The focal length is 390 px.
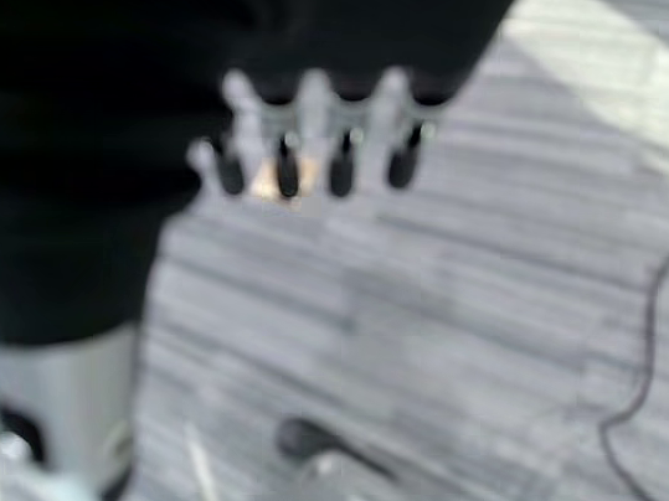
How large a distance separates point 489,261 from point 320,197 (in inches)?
11.02

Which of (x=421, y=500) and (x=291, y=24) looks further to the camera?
(x=421, y=500)

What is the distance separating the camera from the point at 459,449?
0.503 m

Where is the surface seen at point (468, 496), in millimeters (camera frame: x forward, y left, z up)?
(485, -164, -303)

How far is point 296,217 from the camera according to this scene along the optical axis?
65.1 cm

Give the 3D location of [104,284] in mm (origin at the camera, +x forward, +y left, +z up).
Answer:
(104, 62, -9)

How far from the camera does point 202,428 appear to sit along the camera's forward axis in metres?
0.562

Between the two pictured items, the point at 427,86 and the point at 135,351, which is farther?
the point at 135,351

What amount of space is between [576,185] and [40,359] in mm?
659

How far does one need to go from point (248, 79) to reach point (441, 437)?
0.521 metres

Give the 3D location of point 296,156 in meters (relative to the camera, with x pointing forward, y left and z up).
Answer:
(0.152, 0.015, 0.036)

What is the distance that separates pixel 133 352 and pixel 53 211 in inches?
3.86

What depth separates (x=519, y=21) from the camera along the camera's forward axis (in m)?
0.701

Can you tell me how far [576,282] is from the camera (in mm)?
544

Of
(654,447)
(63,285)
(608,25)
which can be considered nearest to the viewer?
(63,285)

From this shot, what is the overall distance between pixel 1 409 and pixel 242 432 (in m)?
0.455

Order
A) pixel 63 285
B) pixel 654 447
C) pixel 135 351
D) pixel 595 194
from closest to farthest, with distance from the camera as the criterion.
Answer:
pixel 63 285 < pixel 135 351 < pixel 654 447 < pixel 595 194

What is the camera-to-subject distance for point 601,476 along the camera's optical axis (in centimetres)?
47.0

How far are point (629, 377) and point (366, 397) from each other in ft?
1.077

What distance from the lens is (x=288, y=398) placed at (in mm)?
554

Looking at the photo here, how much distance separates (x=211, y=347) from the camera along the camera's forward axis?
1.964 ft

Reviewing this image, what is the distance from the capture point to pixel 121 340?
0.139 meters

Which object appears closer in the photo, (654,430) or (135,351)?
(135,351)
